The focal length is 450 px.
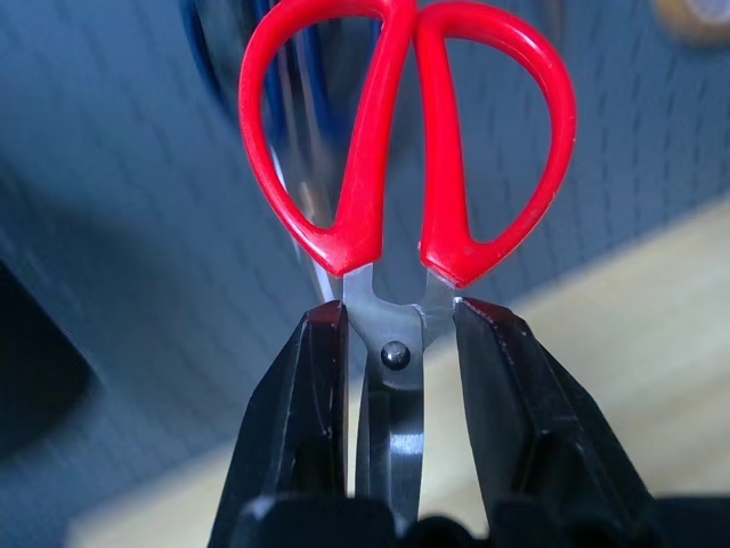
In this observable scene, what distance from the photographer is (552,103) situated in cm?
11.2

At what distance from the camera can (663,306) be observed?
0.302 m

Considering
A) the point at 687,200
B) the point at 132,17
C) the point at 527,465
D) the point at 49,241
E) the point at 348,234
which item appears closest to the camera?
the point at 527,465

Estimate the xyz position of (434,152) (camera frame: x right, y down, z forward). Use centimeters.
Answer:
(1.6, -2.9, 10.6)

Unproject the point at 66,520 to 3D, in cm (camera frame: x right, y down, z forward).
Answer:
(-25.1, 20.6, 37.4)

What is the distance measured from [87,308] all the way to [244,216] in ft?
0.367

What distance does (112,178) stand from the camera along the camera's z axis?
0.229m

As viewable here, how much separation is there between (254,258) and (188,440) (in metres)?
0.178

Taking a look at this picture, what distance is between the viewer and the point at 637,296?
0.315m

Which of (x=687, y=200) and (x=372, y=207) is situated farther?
(x=687, y=200)

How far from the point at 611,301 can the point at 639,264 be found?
0.041 meters

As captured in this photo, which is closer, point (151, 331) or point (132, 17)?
point (132, 17)

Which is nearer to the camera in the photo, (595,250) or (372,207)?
(372,207)

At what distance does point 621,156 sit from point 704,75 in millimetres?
67

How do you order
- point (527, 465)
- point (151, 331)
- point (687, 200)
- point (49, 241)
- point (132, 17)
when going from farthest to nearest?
point (687, 200)
point (151, 331)
point (49, 241)
point (132, 17)
point (527, 465)

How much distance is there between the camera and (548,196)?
11.1 cm

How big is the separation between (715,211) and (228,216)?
35.5cm

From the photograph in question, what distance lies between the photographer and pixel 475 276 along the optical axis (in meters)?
0.102

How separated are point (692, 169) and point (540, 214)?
297mm

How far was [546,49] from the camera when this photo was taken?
0.366ft

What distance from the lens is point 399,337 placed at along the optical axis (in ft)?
0.342

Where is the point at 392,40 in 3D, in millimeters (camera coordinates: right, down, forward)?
(7, -57, 109)

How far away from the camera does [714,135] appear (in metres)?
0.312
